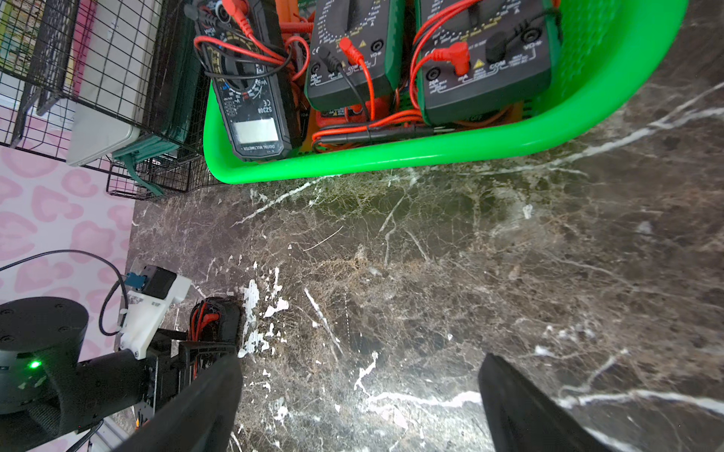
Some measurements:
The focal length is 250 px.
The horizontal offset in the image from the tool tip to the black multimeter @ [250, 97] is 0.094 metres left.
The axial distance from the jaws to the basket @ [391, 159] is 0.105 metres.
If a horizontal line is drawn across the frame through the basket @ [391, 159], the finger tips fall below it.
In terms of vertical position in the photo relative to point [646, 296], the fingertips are further down.
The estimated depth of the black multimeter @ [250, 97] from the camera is 0.215 metres.
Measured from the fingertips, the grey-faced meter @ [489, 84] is 0.162 metres away.
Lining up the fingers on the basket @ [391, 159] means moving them 0.020 metres right and 0.051 metres up.
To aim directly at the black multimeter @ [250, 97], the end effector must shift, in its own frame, up.
